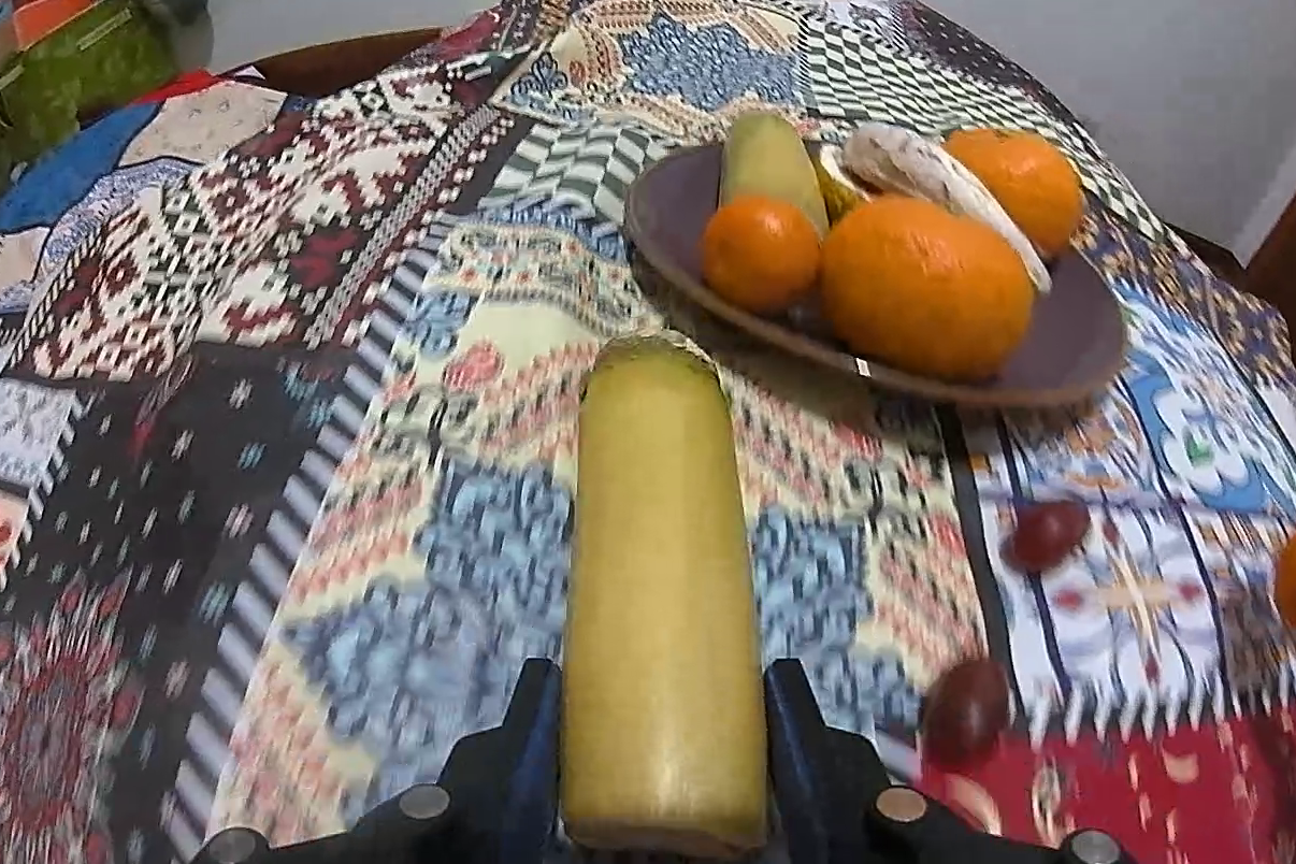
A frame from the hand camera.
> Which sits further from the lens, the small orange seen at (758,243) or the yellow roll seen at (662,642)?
small orange
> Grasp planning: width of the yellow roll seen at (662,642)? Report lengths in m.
0.033
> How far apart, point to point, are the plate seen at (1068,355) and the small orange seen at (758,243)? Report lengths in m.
0.120
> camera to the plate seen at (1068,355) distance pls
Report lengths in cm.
19.3
